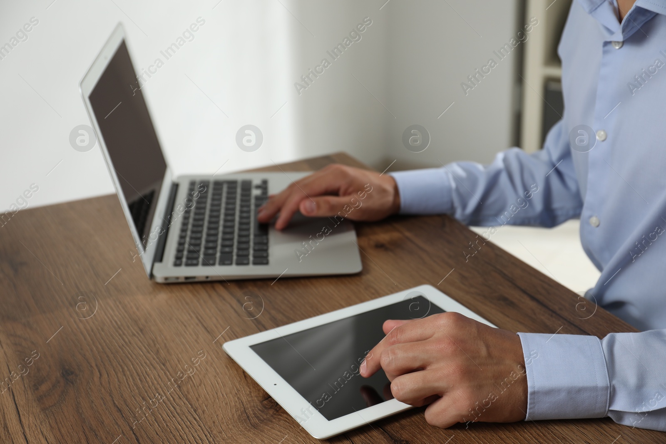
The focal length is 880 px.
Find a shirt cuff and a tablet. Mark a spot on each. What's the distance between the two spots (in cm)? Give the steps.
Shirt cuff: pixel (565, 377), depth ≈ 79.1 cm
Tablet: pixel (335, 360), depth ≈ 83.7 cm
Gap in the image plane ≈ 20.7 cm
Depth gap = 83.7 - 79.1 = 4.6 cm
Straight-line distance = √(gap in the image plane² + depth gap²) = √(20.7² + 4.6²) = 21.2 cm
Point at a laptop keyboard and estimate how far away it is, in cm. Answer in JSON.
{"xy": [223, 225], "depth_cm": 106.7}
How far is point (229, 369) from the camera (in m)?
0.837
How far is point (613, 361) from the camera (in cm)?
80.9
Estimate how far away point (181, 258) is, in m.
0.993
